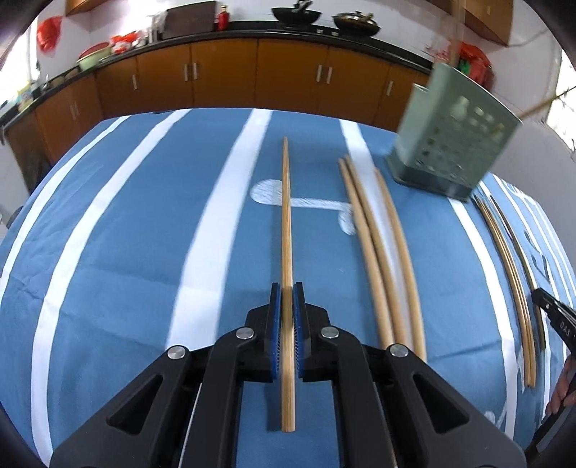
Pixel x=175, y=140 further away than pixel x=121, y=278? Reply YES or NO.
Answer: YES
What's the depth of pixel x=311, y=311 in this frame?
Answer: 9.2 cm
Can you estimate how far pixel x=279, y=127 is from pixel x=175, y=140?
Answer: 13.0 cm
Estimate the camera's range to pixel x=297, y=238.
Answer: 15.5 cm
Give me the range from the camera to pixel x=279, y=127.
Answer: 25.9 cm
Could you estimate how far pixel x=328, y=260 is from the camera?
Answer: 14.7 cm
At what distance from the camera does pixel x=367, y=110 appear?
Answer: 114.9 cm
